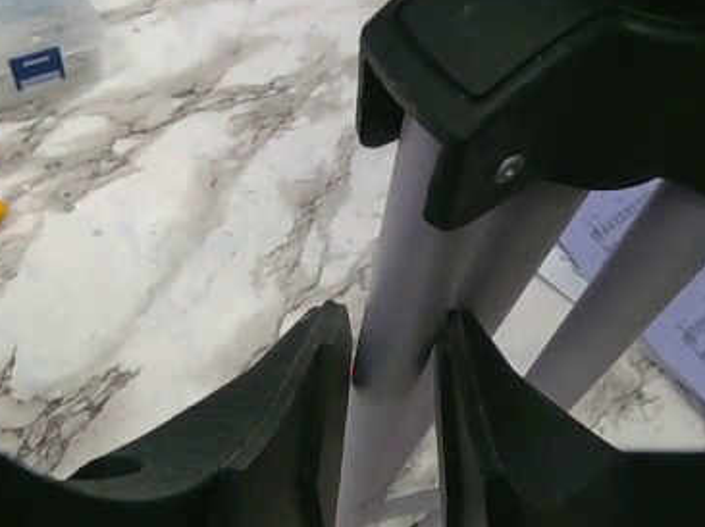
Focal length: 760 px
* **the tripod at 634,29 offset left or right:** 2.8 cm right
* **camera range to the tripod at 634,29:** 7.6 cm
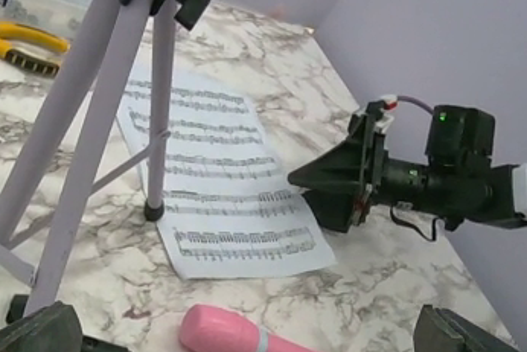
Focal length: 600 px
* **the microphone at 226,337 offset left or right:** 3.2 cm left
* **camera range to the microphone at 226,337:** 49.8 cm
